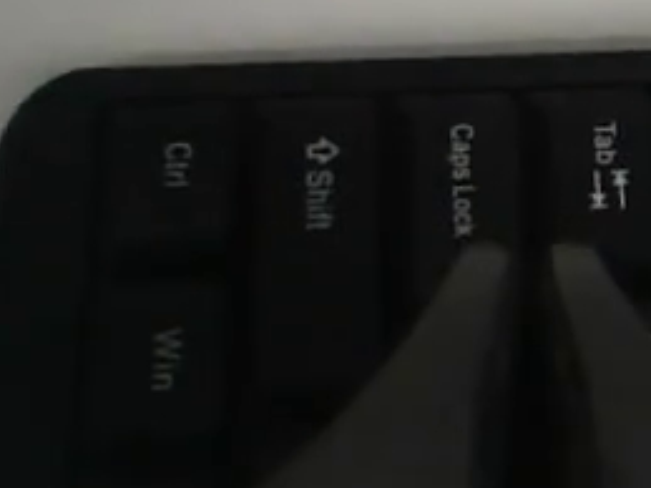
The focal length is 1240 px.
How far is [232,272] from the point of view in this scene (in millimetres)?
164

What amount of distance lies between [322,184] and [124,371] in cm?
3.3

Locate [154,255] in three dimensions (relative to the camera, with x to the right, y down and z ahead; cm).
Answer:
(-2.1, 0.1, 16.5)

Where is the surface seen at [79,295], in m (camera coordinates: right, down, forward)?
(-0.031, 0.006, 0.167)

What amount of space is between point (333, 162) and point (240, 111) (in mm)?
15

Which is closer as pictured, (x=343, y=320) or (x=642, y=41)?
(x=343, y=320)

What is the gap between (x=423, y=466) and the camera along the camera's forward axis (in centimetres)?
7.8

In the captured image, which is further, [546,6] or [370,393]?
[546,6]

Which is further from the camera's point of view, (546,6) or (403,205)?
(546,6)

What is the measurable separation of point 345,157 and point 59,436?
0.048 m

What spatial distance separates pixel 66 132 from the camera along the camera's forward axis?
0.173 meters

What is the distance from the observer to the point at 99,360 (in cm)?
16.3

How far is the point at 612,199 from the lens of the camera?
0.160 metres

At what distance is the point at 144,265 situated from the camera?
0.543ft

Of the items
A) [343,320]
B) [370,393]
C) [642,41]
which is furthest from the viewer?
[642,41]

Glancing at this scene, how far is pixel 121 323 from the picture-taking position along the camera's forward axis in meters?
0.163

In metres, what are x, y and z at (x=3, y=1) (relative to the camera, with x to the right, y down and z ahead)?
(-0.049, -0.037, 0.195)

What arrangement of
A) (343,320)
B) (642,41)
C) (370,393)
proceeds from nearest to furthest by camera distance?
(370,393), (343,320), (642,41)

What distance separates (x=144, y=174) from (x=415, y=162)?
1.39 inches

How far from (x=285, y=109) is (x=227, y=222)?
0.056 ft

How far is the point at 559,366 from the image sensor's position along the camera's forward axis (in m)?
0.093

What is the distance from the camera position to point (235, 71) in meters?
0.174

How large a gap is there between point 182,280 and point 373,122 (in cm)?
3.1
